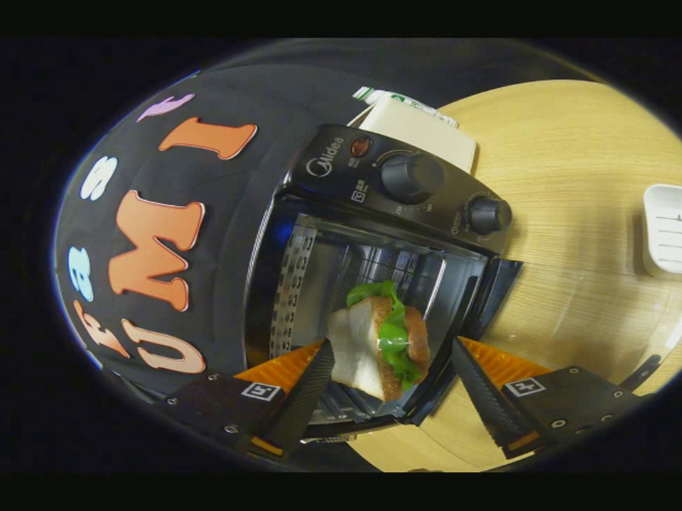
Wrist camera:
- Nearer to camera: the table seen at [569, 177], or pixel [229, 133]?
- The table seen at [569, 177].
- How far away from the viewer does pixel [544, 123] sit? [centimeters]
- 13.9 centimeters.
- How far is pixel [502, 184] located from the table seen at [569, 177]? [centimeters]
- 7.9 centimeters.
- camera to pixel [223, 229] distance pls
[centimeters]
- 55.9 centimeters.
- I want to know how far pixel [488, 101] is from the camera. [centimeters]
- 23.3 centimeters.
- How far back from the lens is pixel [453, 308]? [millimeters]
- 186 millimeters.
